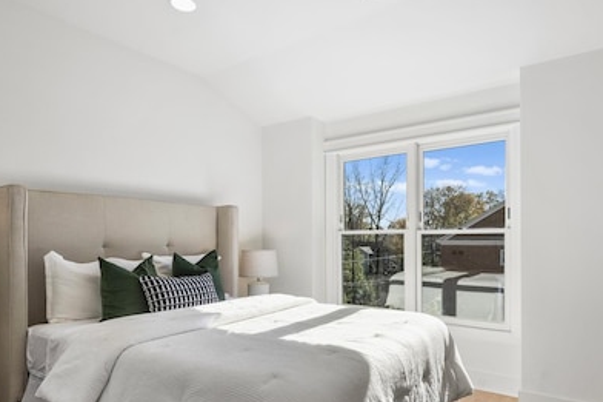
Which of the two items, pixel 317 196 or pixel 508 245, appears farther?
pixel 317 196

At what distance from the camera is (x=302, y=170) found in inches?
164

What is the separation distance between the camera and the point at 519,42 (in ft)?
9.04

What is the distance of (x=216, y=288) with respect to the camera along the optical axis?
2.91 meters

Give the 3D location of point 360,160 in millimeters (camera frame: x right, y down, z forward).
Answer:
(616, -385, 4176)

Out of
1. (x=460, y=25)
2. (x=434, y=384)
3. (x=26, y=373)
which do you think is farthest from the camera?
(x=460, y=25)

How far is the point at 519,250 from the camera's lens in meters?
3.06

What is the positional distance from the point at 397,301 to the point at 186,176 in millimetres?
2250

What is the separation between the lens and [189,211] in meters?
3.47

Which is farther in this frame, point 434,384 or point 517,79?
point 517,79

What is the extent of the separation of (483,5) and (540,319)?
81.8 inches

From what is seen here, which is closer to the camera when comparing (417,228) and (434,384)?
(434,384)

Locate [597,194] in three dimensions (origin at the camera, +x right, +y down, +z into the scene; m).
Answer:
(1.90, -0.03, 2.52)

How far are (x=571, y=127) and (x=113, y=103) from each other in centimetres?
324

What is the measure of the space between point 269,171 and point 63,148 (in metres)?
1.97

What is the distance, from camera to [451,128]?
3.41 m

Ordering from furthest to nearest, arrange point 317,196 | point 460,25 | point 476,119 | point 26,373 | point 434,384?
point 317,196 > point 476,119 > point 460,25 > point 26,373 > point 434,384

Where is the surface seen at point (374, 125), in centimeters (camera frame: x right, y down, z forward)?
(71, -70, 395)

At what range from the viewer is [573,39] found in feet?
8.59

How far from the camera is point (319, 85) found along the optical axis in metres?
3.71

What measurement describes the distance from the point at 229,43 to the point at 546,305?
3.02m

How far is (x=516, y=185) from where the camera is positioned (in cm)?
316

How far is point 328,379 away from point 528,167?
2.26m
